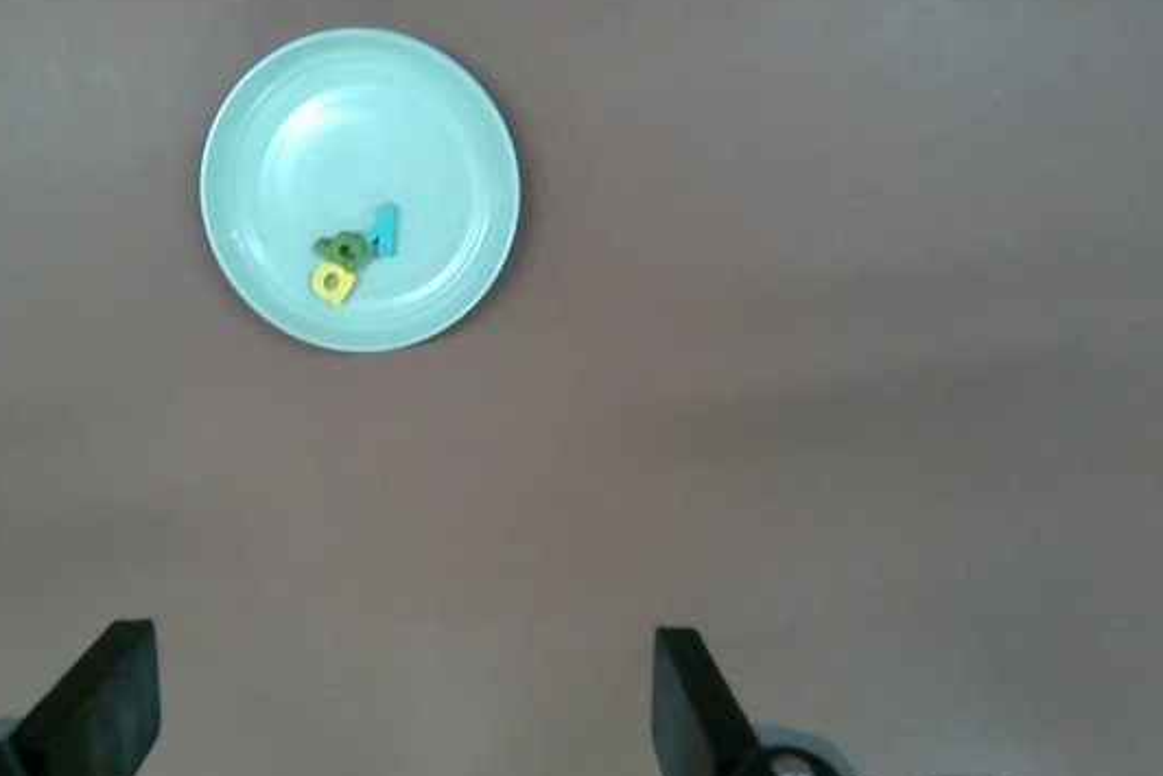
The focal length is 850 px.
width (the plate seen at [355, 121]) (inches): 7.8
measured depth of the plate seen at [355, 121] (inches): 20.9
